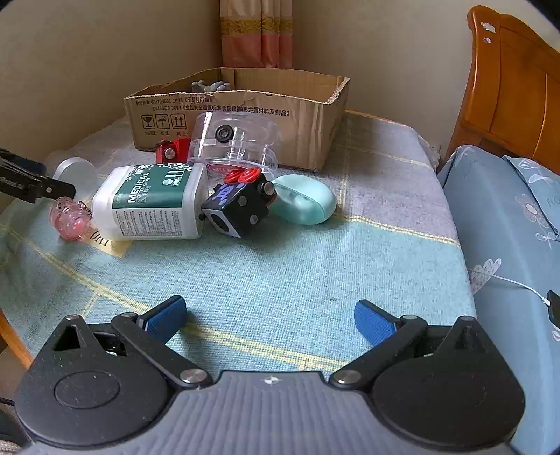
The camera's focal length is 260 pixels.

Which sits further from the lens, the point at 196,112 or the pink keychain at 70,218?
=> The point at 196,112
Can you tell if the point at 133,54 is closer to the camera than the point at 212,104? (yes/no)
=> No
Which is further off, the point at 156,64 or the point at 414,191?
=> The point at 156,64
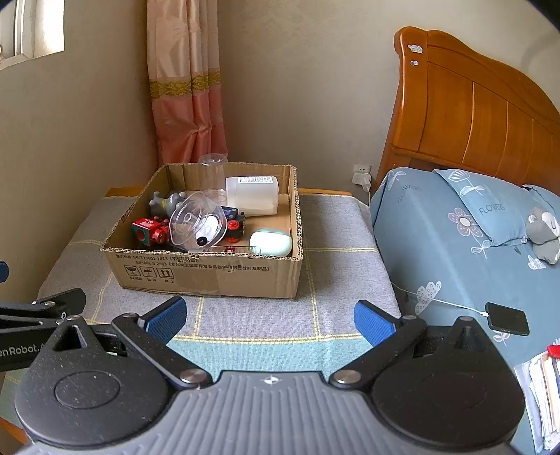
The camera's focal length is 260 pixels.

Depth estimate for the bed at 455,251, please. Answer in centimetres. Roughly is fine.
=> 58cm
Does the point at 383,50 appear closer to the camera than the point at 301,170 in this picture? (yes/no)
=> Yes
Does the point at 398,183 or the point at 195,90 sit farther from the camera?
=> The point at 398,183
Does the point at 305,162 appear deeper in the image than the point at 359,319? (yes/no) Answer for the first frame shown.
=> Yes
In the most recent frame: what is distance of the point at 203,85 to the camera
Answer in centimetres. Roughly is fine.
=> 67cm
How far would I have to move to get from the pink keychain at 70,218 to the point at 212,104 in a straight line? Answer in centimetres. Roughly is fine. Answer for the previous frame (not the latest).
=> 17cm
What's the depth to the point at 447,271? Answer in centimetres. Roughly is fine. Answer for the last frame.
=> 55cm
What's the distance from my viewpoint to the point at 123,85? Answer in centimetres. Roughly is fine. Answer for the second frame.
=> 55cm
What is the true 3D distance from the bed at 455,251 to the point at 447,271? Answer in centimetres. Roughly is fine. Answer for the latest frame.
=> 8cm
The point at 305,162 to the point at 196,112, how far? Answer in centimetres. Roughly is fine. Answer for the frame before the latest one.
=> 13cm
